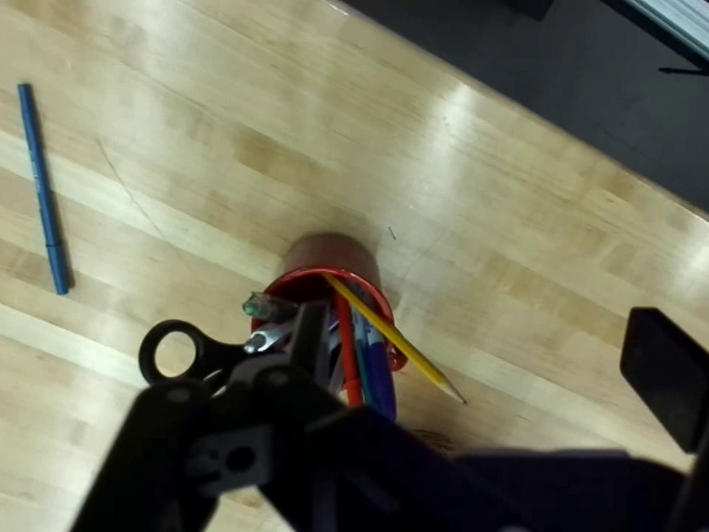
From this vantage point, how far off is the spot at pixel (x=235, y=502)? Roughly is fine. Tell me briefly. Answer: About 0.50 metres from the camera.
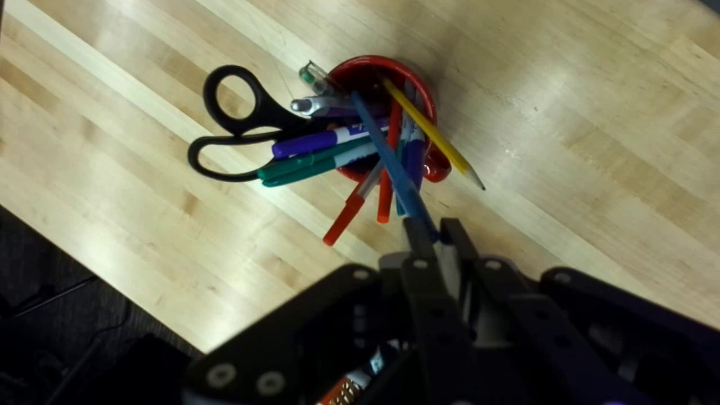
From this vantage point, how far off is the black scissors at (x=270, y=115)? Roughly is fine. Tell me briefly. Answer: About 0.27 metres from the camera.
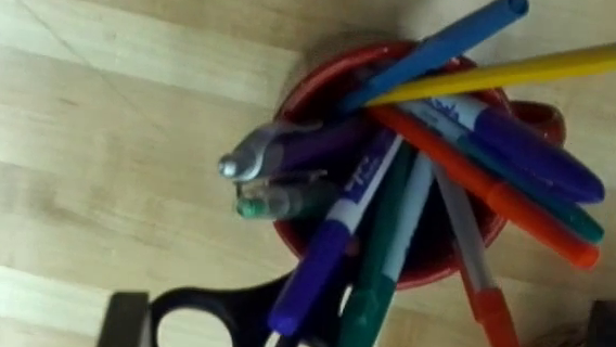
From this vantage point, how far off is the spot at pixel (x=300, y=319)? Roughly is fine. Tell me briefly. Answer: About 0.25 metres from the camera.
